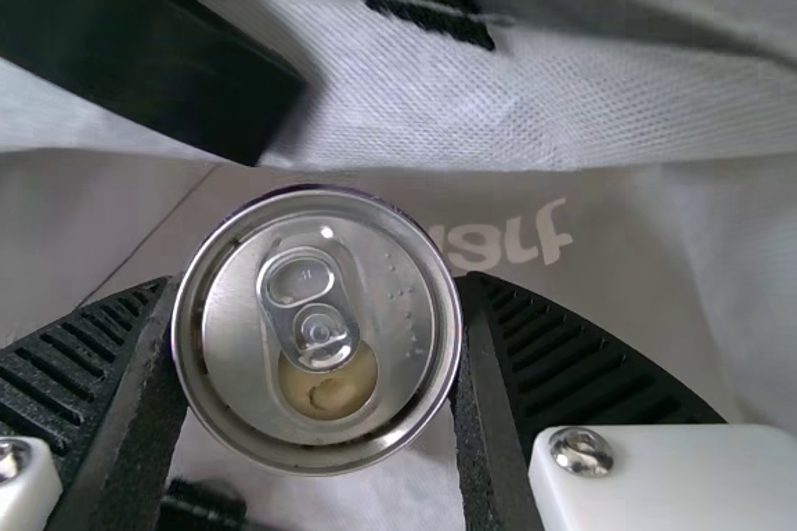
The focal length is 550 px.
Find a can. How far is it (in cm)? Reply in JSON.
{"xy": [318, 311], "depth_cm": 9.8}
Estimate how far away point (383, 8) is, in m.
0.11
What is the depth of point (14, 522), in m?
0.06
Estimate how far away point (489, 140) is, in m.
0.12
